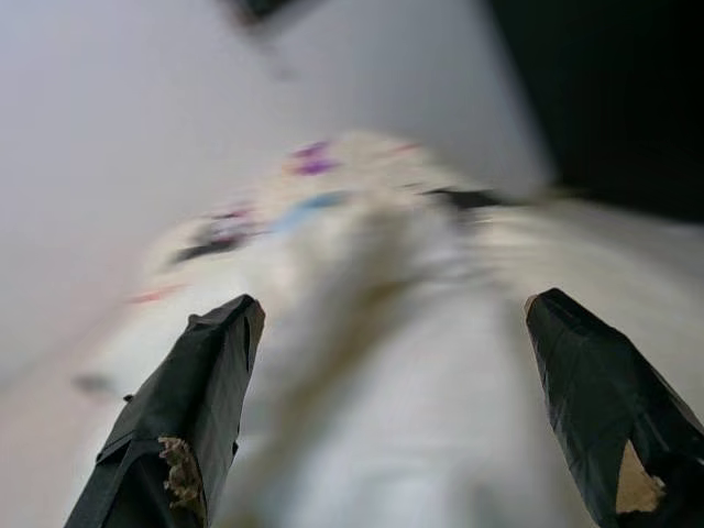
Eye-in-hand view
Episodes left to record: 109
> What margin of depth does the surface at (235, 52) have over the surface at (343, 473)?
approximately 72.7 centimeters
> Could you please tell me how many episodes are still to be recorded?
There are 109 episodes left to record.
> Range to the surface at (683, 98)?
approximately 75.1 centimeters
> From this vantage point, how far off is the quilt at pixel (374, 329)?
approximately 23.6 centimeters
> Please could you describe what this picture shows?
A blurry view past two dark, tape-wrapped fingers shows a rumpled heap of whitish fabric with some coloured patches, against a pale wall with a black shape at the upper right.
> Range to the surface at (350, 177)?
approximately 82.8 centimeters
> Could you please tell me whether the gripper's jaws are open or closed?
The gripper's jaws are open, with a wide gap between them.
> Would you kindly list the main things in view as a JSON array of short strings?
["two dark gripper fingers", "rumpled white fabric", "pale wall", "black object"]
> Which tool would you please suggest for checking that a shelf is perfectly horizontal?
A spirit level.
